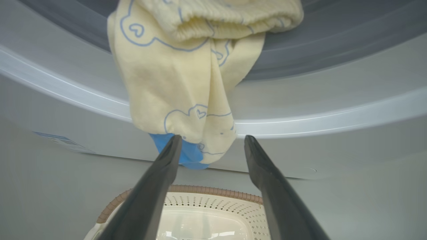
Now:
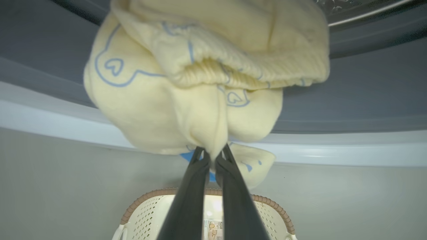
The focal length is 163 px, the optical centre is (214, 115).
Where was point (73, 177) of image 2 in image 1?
[51, 185]
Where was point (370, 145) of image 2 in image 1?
[374, 105]
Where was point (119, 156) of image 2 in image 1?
[107, 164]
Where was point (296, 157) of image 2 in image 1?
[299, 134]
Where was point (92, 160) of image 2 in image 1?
[76, 168]
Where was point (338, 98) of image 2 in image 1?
[332, 30]
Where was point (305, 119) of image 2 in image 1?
[303, 53]
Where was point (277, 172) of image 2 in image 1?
hidden
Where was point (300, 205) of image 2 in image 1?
hidden
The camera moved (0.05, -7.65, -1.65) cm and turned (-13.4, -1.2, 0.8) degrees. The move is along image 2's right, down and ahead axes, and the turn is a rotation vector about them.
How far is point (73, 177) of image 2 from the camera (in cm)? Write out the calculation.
Same point in image 1: (51, 185)
Lens distortion: too large to triangulate
Depth ≈ 38.8 cm
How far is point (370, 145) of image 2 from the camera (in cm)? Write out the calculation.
Same point in image 1: (374, 105)
Lens distortion: too large to triangulate
Depth ≈ 15.9 cm
